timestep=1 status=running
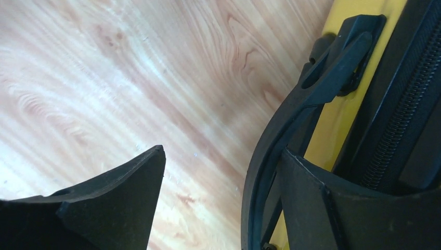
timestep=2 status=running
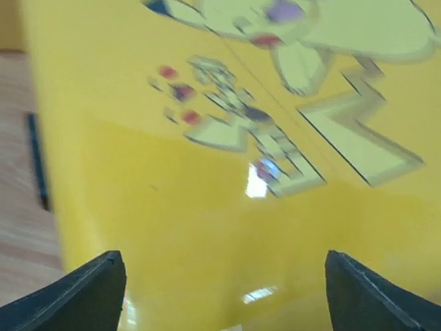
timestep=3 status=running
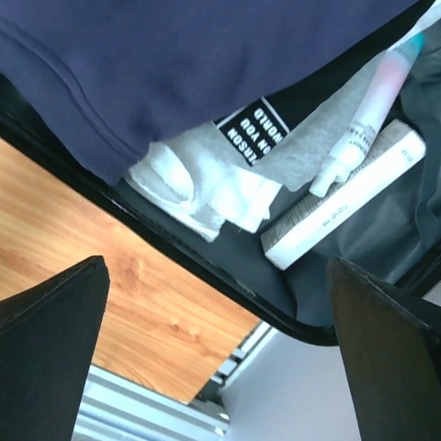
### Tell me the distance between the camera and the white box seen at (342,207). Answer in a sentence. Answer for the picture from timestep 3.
The camera sees the white box seen at (342,207) at a depth of 34.4 centimeters.

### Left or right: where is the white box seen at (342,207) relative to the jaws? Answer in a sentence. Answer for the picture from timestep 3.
The white box seen at (342,207) lies to the gripper's right.

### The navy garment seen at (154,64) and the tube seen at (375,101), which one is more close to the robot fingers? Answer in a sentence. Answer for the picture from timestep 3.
The jaws are nearer to one of the navy garment seen at (154,64) and the tube seen at (375,101), namely the navy garment.

